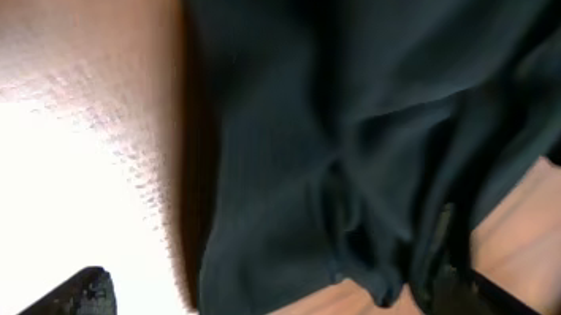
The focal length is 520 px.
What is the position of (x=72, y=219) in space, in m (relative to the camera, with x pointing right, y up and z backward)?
(-0.062, -0.018, -0.154)

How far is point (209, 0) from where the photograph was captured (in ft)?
0.478

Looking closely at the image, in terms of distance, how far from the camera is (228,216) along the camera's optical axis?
0.607 ft

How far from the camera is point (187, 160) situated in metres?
0.169

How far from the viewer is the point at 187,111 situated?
0.525 feet

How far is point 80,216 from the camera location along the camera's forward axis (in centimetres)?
15.5

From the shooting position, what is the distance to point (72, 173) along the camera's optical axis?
0.147m

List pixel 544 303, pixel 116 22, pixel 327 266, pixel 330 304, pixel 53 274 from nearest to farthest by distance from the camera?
1. pixel 116 22
2. pixel 53 274
3. pixel 327 266
4. pixel 330 304
5. pixel 544 303

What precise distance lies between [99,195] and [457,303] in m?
0.109

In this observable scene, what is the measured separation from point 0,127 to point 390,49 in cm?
12.9

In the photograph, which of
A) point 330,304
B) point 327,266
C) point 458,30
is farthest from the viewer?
point 330,304

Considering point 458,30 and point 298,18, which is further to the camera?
point 458,30

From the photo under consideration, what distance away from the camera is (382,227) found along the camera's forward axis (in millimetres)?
241

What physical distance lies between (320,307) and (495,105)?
13.3 cm

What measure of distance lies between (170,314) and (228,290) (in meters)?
0.024

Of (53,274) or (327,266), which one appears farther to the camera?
(327,266)

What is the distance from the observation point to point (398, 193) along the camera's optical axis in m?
0.241

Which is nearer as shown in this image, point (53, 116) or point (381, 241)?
point (53, 116)

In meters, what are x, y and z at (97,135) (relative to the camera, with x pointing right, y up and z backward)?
(-0.052, 0.006, -0.146)

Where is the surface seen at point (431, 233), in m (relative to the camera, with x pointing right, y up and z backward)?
(0.077, -0.038, -0.267)

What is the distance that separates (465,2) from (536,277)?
288 millimetres

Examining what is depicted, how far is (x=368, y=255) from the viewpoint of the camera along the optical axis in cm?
24.5

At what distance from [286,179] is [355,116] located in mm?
35
